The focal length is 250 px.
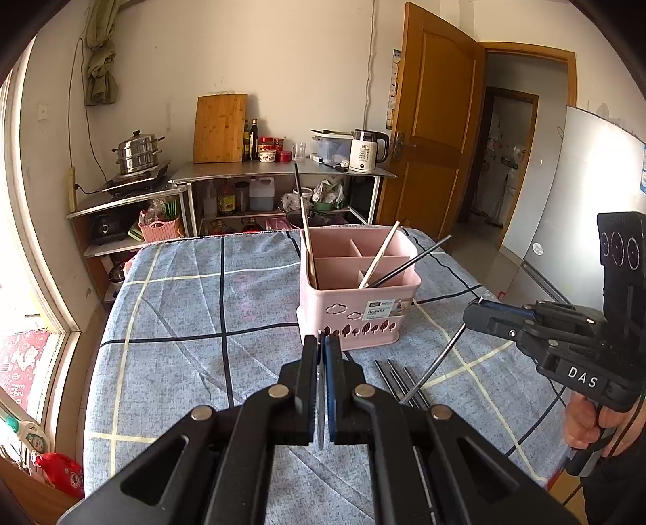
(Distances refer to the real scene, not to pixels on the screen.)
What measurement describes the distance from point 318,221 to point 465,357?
1198 mm

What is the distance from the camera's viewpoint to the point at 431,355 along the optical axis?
0.334 m

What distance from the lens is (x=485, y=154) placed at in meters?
2.603

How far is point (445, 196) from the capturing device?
166.1 cm

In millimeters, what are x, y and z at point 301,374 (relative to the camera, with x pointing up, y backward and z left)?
(-37, -90, 7)

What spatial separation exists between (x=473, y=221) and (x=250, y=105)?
3.225 m

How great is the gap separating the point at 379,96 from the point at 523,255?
231.2cm

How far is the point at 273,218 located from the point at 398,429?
156.8 cm

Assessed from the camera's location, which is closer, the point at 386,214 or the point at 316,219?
the point at 316,219

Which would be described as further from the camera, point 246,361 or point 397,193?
point 397,193

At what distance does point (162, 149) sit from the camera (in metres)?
1.168

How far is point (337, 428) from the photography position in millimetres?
67

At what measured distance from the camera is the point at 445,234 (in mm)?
1903

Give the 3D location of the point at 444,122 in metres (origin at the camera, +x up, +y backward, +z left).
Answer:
(1.044, -1.275, -0.839)

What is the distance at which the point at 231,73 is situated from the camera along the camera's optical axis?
41.24 inches

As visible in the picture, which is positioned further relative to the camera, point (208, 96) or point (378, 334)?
point (208, 96)

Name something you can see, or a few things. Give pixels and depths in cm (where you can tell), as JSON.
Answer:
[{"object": "table", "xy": [181, 323], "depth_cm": 33.8}, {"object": "wooden door", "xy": [436, 120], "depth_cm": 125.6}, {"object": "fridge", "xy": [585, 201]}, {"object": "pink divided utensil basket", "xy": [355, 306], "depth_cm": 29.7}]

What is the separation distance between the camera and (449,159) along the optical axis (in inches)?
57.70
